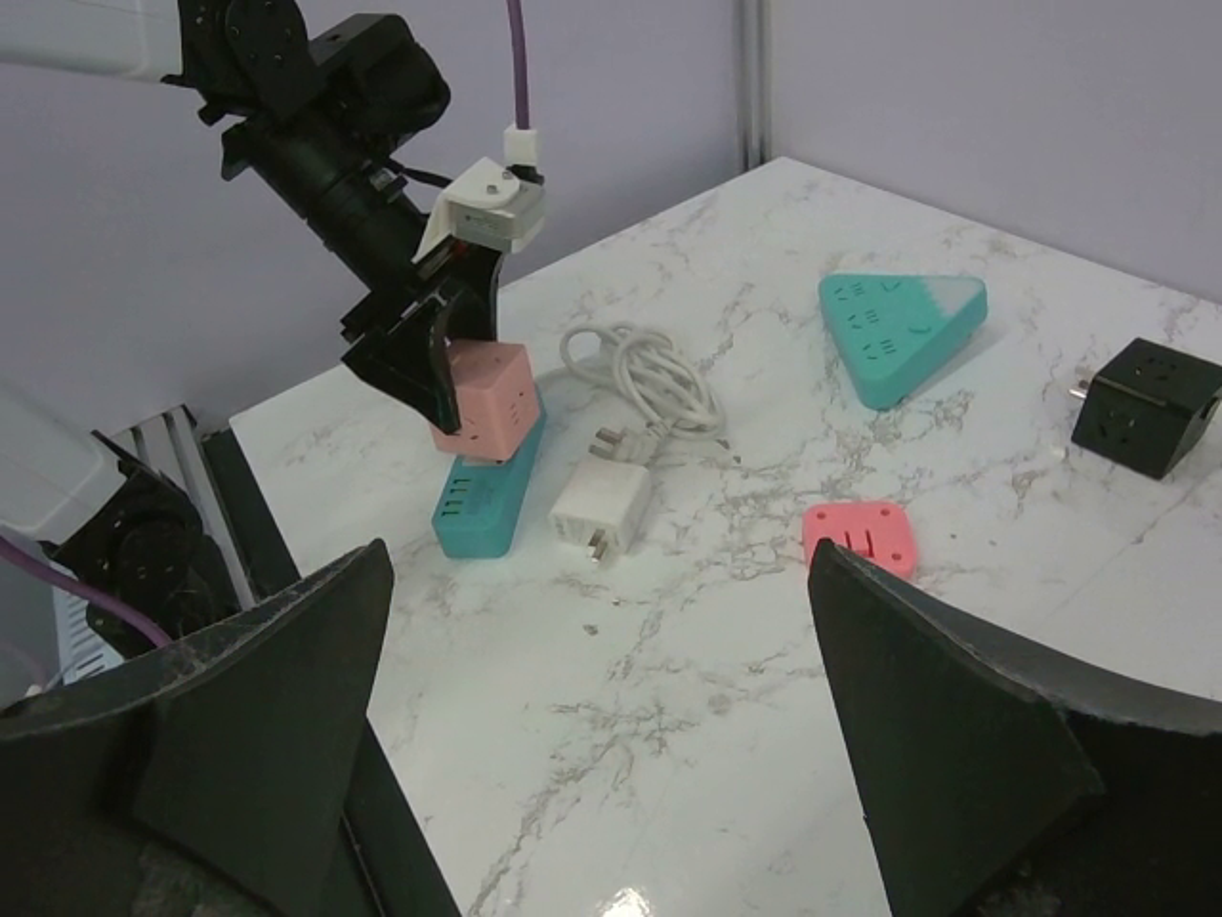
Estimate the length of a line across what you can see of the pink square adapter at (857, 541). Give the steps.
Physical span ≈ 6.5 cm
Edge pixels: (804, 541), (913, 541)
Span in the image = 913 - 804 = 109 px
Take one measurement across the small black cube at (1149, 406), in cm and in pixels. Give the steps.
Physical span ≈ 7.8 cm
Edge pixels: (1124, 466), (1174, 350)
Span in the image = √((1174 - 1124)² + (466 - 350)²) = 126 px
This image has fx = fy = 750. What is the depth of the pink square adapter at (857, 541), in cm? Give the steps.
Distance from the camera = focal length · physical span / span in the image = 750 · 6.5 / 109 = 44.7 cm
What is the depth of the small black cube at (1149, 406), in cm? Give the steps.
Distance from the camera = focal length · physical span / span in the image = 750 · 7.8 / 126 = 46.4 cm
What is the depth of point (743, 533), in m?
0.501
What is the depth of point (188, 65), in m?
0.358
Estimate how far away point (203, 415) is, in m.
0.745
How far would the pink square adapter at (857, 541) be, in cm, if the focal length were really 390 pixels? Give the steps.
Distance from the camera = focal length · physical span / span in the image = 390 · 6.5 / 109 = 23.3 cm
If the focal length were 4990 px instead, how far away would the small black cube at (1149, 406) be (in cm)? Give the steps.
Distance from the camera = focal length · physical span / span in the image = 4990 · 7.8 / 126 = 308.9 cm
